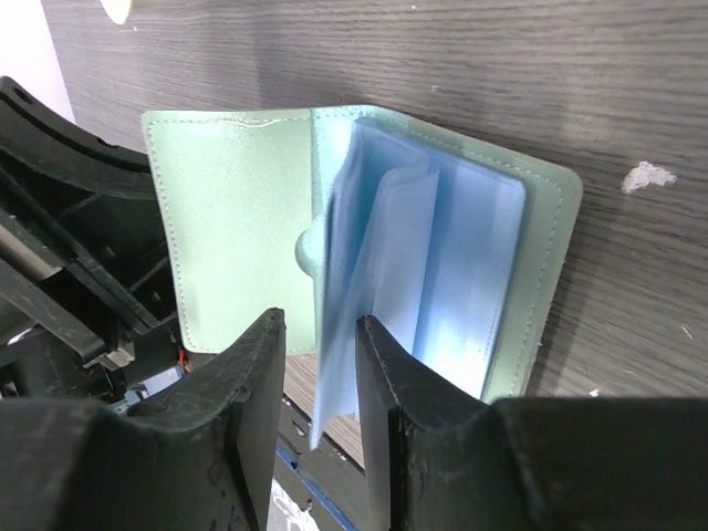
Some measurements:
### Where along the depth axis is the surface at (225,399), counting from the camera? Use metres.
0.077

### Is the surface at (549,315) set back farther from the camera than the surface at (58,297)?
no

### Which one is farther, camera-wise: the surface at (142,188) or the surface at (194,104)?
surface at (194,104)

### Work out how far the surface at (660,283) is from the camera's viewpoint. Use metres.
0.115

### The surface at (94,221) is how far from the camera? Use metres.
0.174

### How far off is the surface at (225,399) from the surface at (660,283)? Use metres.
0.102

